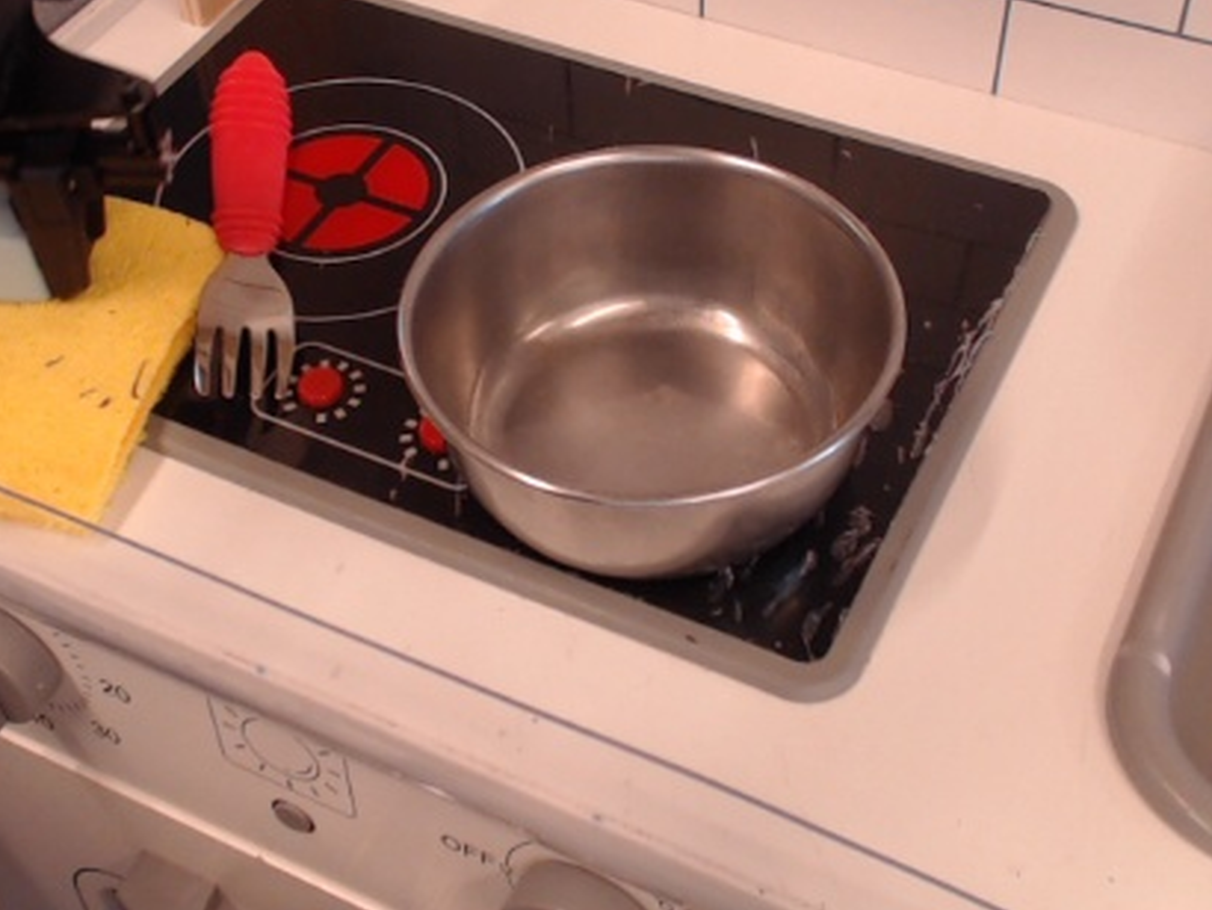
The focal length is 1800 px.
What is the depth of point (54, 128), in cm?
45.2
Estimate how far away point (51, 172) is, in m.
0.45
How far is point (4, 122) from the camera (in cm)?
43.9
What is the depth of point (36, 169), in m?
0.45
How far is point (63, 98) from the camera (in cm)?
44.3
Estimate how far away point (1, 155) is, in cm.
45.6
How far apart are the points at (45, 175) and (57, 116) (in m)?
0.02
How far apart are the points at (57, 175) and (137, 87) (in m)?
0.03
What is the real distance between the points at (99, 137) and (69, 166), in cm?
1.5
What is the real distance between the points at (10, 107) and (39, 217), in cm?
3.2
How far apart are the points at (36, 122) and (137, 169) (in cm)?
2.9
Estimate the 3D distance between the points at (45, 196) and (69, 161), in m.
0.01
